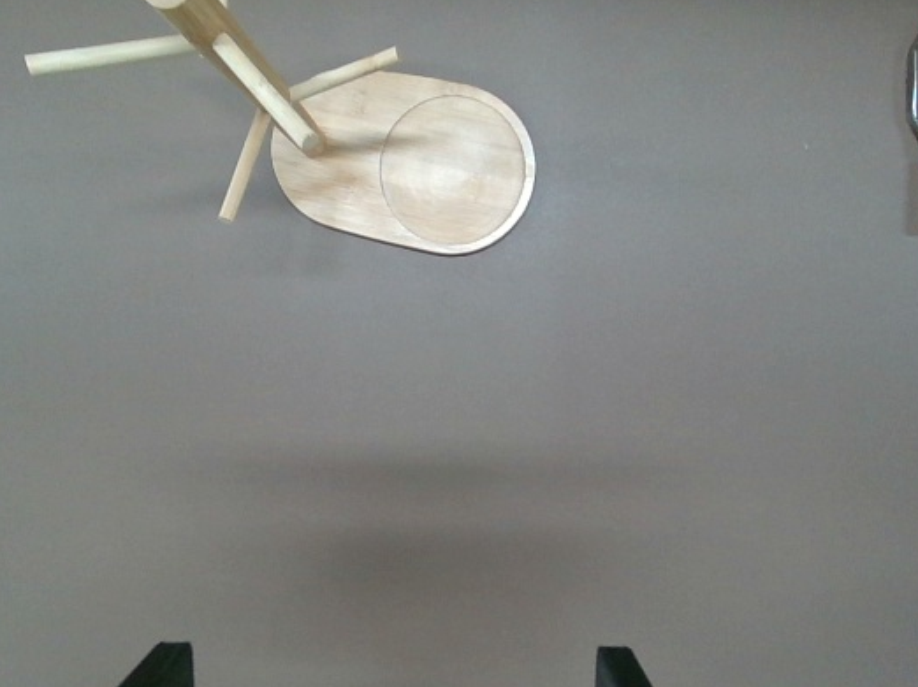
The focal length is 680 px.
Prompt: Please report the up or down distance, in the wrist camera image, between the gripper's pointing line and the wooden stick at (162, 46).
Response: up: 223 millimetres

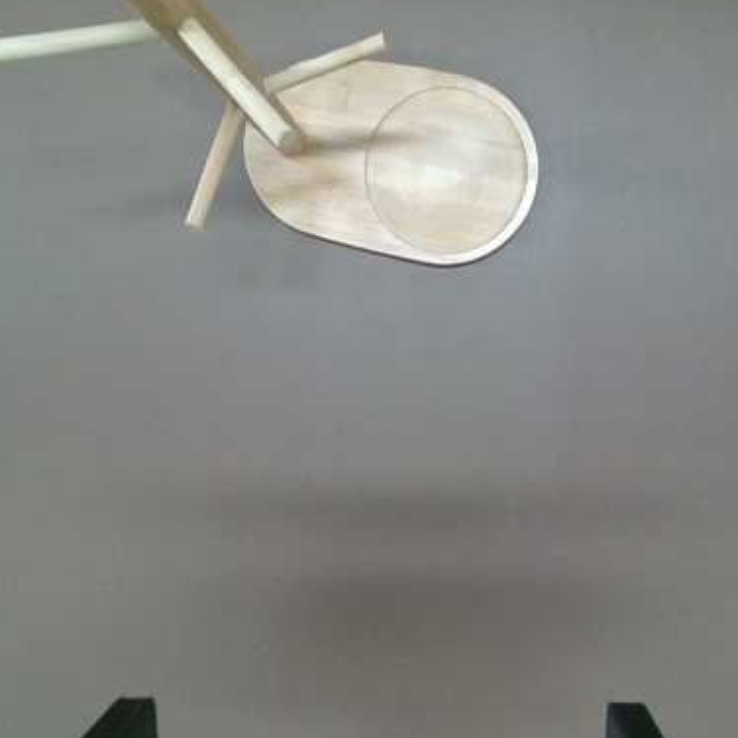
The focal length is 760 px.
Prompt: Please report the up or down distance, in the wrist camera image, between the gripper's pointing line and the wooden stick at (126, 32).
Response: up: 223 millimetres

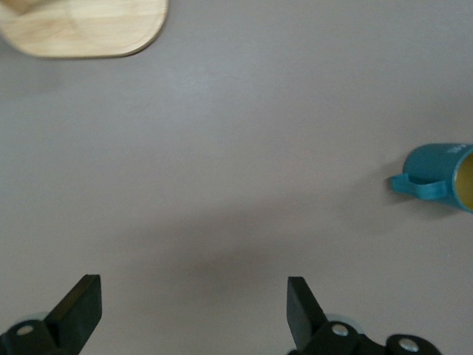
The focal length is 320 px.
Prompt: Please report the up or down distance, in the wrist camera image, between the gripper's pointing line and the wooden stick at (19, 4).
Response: up: 234 millimetres

